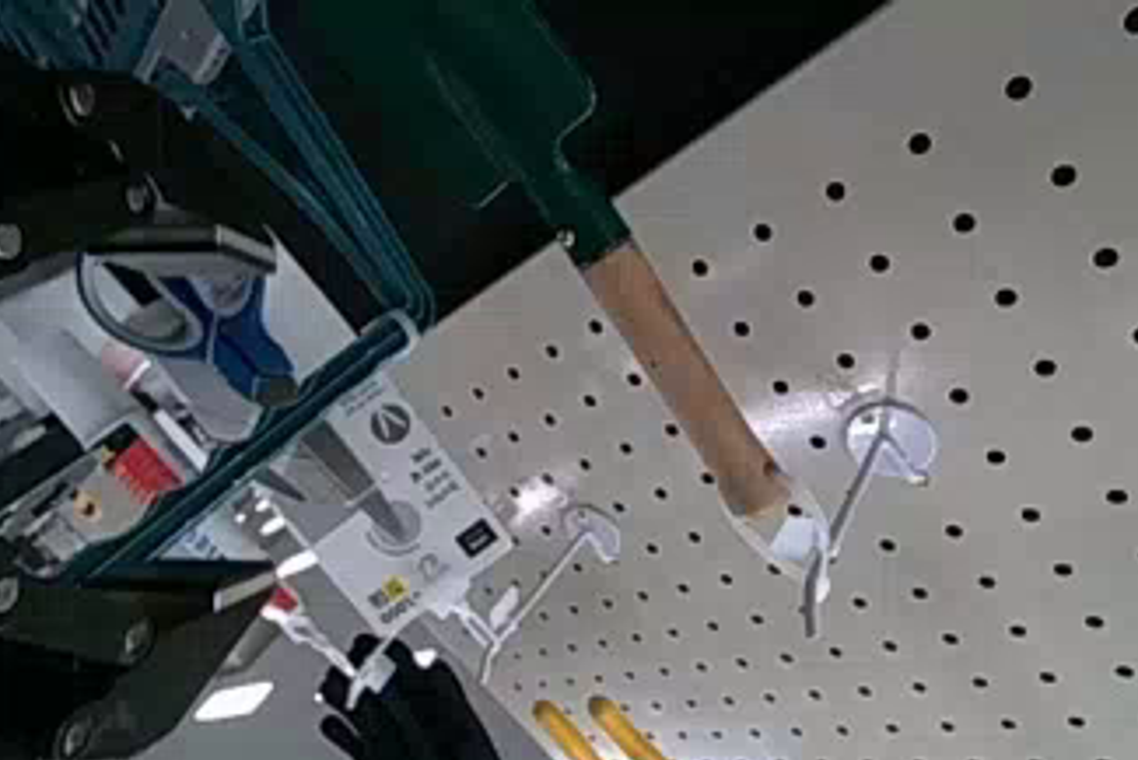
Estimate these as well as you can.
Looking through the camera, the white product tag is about 328 millimeters away.
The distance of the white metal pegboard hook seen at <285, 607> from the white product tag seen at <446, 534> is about 131 millimeters.
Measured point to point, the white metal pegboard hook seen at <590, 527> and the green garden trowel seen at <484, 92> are 253 millimeters apart.
